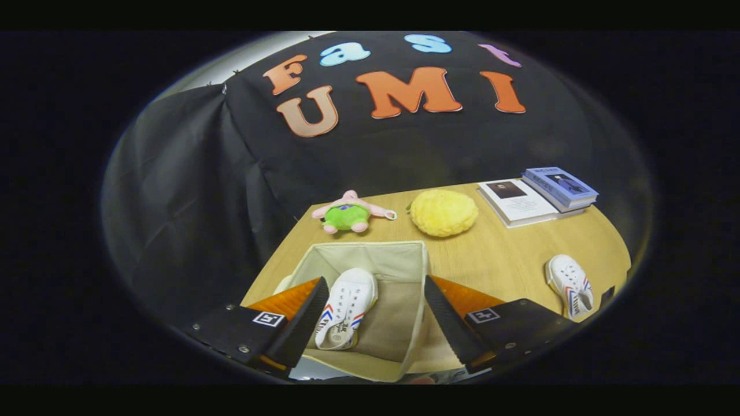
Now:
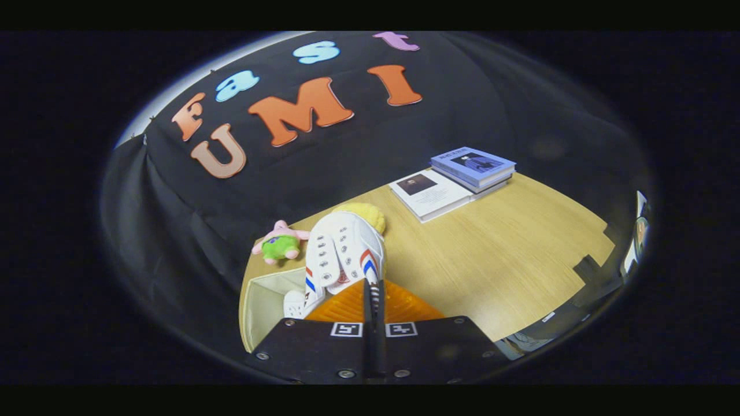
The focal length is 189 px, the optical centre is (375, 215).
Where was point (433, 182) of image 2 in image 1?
[523, 192]
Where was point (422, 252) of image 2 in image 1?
[506, 255]
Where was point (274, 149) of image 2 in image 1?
[371, 120]
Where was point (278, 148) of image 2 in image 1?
[375, 120]
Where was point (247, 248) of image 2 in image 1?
[297, 212]
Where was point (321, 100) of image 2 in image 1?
[434, 87]
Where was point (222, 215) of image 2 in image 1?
[288, 171]
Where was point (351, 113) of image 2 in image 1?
[460, 106]
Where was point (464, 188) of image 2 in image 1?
[551, 204]
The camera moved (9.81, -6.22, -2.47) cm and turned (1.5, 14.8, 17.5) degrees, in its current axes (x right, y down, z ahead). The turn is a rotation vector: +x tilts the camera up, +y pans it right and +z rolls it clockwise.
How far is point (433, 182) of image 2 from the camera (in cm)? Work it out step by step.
In image 1: (523, 192)
Lens distortion: too large to triangulate
Estimated depth ~ 58.8 cm
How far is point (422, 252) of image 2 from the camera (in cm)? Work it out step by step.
In image 1: (506, 255)
Lens distortion: too large to triangulate
Estimated depth ~ 40.2 cm
